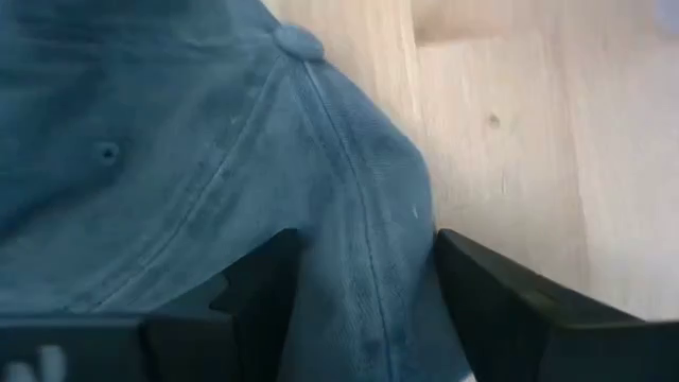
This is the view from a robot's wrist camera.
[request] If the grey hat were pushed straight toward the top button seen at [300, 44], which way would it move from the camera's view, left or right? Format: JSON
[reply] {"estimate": "right"}
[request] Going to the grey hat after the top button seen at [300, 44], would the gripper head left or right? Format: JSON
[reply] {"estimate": "left"}
